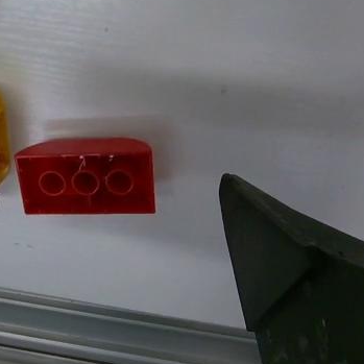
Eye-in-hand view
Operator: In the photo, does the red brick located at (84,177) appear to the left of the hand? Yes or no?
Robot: Yes
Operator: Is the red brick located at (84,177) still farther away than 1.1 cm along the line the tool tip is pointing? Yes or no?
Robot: Yes
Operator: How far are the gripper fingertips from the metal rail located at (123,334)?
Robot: approx 152 mm
